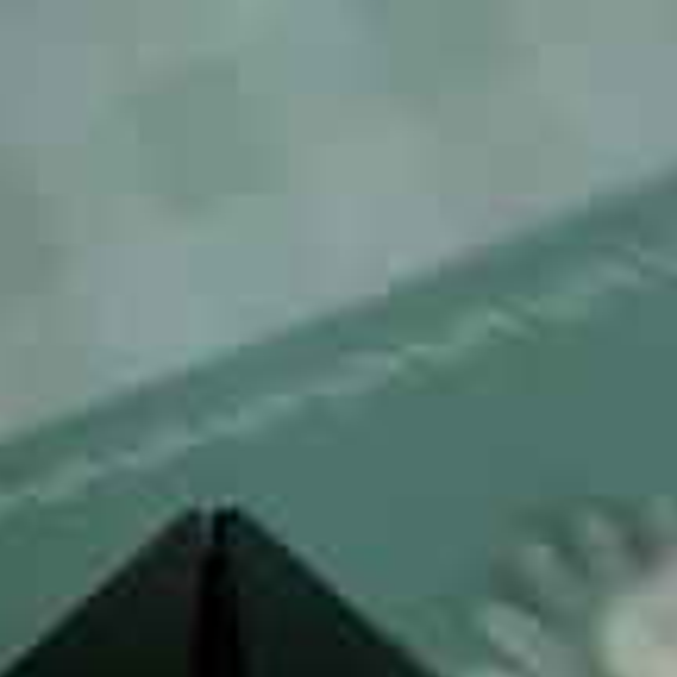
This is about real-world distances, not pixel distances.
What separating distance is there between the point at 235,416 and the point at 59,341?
6.5 cm

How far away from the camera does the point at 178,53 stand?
0.440 m

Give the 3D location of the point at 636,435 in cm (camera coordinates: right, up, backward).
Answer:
(8.4, -2.7, -42.1)

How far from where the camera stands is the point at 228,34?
435 millimetres

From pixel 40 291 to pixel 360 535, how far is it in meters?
0.130

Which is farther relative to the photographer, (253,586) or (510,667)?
(510,667)

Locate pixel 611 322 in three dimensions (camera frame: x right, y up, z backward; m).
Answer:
(0.077, 0.005, -0.418)

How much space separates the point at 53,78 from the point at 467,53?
0.133m

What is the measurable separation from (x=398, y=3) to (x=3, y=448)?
0.196 m

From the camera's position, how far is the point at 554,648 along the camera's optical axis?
433 millimetres

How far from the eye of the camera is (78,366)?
1.525 feet

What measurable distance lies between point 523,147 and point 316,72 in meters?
0.066

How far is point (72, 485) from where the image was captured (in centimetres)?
47.1

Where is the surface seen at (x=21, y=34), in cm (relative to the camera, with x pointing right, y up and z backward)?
(-10.2, 9.8, -45.2)

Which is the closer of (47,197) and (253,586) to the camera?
(253,586)

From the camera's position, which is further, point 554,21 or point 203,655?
point 554,21

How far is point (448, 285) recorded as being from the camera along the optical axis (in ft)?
1.409

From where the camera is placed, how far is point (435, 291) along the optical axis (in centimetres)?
43.1

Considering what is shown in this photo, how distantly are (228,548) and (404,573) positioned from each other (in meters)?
0.271

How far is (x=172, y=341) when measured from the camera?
455 millimetres

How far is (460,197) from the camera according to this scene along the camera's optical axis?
0.425 metres
